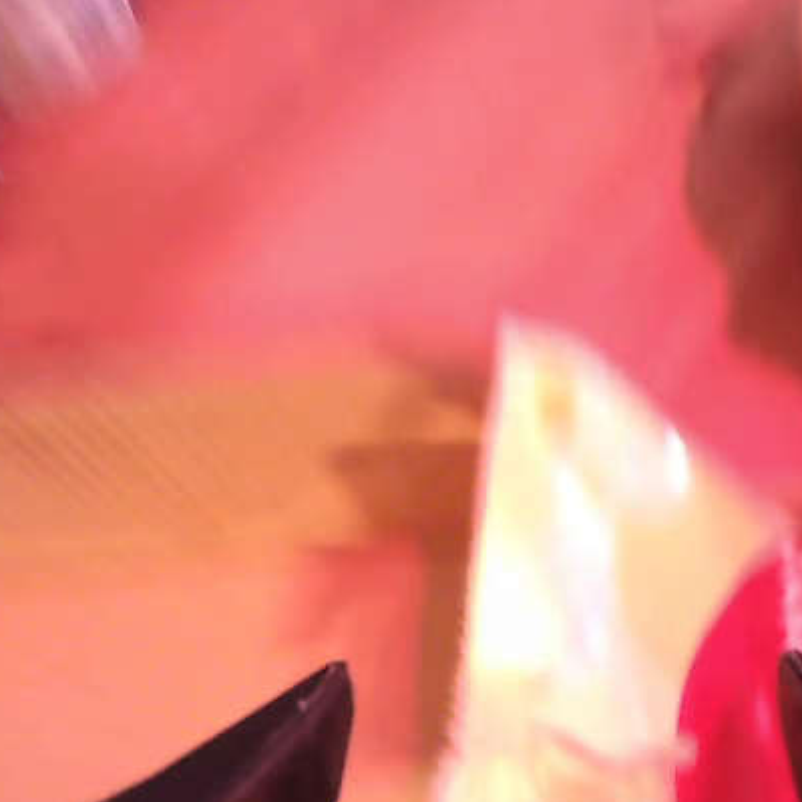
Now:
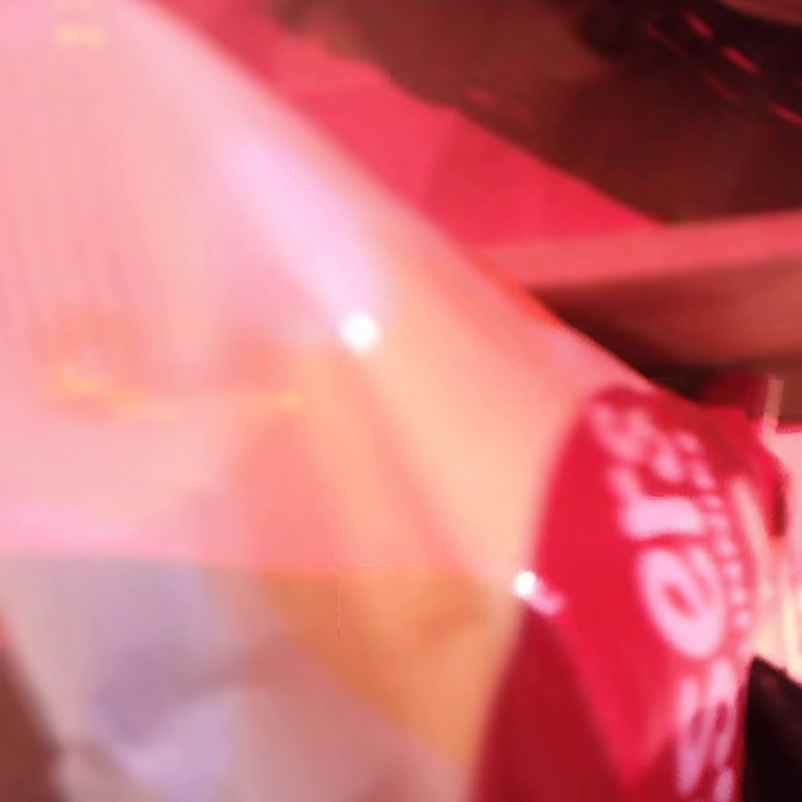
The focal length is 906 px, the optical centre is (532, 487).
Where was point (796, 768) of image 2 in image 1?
on the gripper
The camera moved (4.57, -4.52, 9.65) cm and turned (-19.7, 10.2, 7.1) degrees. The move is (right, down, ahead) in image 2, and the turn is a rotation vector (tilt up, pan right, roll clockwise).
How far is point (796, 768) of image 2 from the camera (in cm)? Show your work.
In image 1: it moves with the camera, so can't triangulate
Depth ~ 10.3 cm
